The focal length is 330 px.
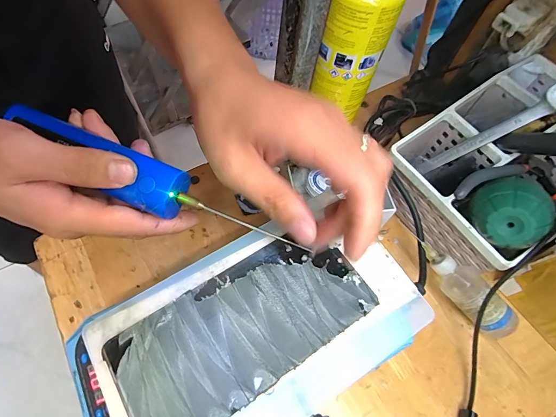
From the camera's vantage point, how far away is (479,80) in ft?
1.339

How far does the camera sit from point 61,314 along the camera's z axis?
30.9 cm

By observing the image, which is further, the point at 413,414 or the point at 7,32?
the point at 7,32

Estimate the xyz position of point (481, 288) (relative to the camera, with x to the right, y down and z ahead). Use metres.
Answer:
(0.188, 0.075, 0.325)

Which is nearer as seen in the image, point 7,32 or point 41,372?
point 7,32

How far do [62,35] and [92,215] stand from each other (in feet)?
1.391

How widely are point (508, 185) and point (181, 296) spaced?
282 mm

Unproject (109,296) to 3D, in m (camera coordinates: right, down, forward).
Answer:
(-0.172, 0.090, 0.322)

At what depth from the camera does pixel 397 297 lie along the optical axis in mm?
214

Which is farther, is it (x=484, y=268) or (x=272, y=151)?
(x=484, y=268)

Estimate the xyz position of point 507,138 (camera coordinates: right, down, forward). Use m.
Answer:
(0.214, -0.065, 0.328)

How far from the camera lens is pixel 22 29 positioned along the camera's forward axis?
41.5 centimetres

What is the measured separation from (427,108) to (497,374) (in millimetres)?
311

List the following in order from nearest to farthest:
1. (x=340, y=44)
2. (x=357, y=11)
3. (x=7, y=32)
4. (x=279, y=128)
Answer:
(x=279, y=128) < (x=357, y=11) < (x=340, y=44) < (x=7, y=32)

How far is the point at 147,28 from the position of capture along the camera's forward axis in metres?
0.267

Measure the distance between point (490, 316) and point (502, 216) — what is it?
0.314ft

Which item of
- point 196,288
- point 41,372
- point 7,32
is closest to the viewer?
point 196,288

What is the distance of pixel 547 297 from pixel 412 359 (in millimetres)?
129

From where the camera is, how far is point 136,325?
0.186 metres

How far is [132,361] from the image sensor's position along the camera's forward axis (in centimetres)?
17.7

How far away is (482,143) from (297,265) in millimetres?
243

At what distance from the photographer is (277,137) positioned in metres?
0.175

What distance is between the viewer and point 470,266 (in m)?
0.332
